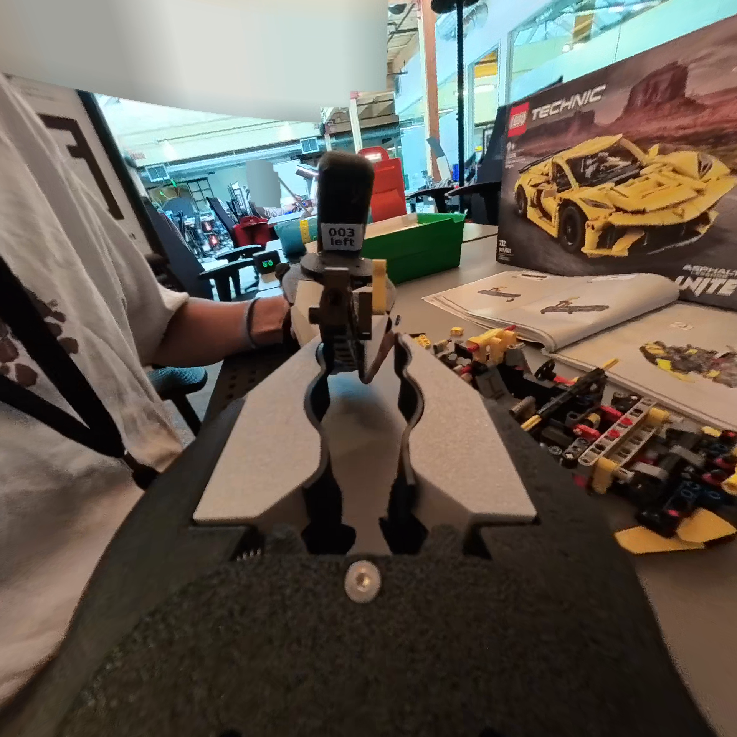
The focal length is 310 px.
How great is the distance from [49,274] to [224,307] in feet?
0.66

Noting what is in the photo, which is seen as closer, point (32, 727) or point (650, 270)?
point (32, 727)

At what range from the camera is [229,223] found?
304.6 centimetres

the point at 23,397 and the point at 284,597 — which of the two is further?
the point at 23,397

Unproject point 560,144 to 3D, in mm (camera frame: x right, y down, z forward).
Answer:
(285, -333, 459)

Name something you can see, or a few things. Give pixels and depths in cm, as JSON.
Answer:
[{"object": "small black-and-yellow brick assembly", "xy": [343, 319], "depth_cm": 12.1}]

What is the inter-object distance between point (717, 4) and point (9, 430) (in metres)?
5.27

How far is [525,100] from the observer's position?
0.49 metres

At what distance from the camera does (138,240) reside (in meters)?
0.60

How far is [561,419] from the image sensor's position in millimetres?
230

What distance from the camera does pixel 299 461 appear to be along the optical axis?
7.5 cm

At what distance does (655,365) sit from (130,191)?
839 millimetres

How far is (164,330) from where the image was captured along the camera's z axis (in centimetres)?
40.6

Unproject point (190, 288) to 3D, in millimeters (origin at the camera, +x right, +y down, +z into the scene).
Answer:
(-729, -330, 1270)

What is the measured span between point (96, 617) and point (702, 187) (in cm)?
54.4

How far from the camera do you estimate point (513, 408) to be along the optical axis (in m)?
0.23

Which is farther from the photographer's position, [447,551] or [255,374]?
[255,374]

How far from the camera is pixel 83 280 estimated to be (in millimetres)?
252
